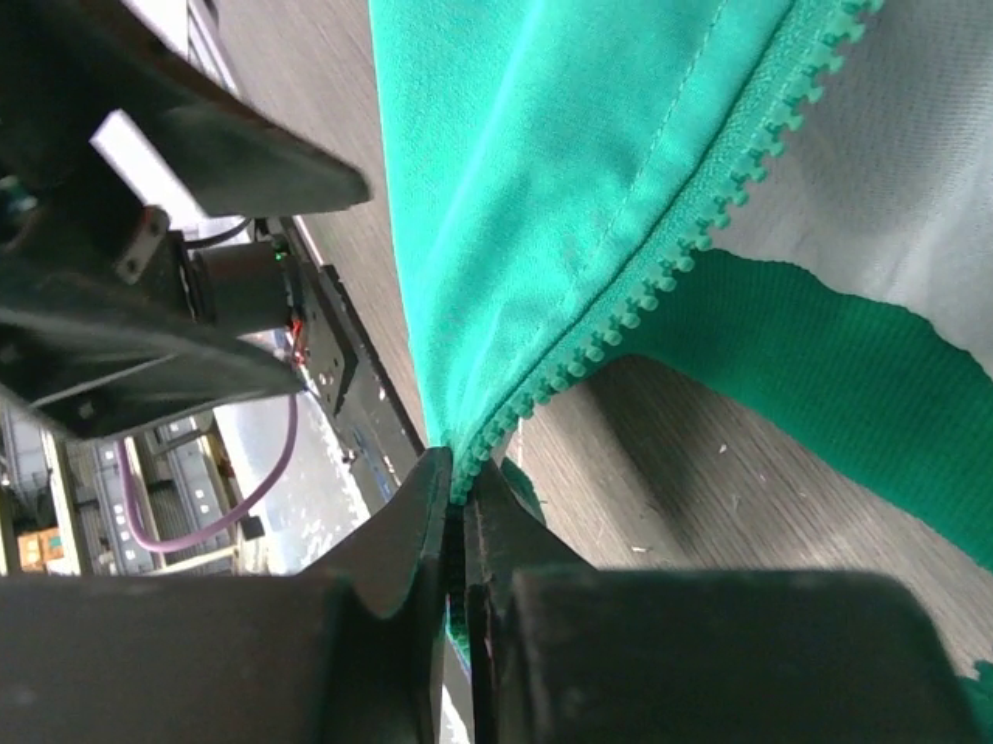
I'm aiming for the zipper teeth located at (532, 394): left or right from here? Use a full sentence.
The lateral correction needed for the zipper teeth located at (532, 394) is to the right.

